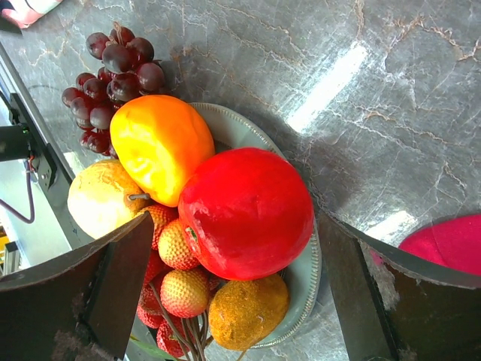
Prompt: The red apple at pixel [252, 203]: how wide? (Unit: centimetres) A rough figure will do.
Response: 7 cm.

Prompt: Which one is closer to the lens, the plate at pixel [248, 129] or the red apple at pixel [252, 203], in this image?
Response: The red apple.

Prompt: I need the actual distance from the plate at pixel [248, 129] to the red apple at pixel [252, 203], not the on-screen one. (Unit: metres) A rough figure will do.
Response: 0.07 m.

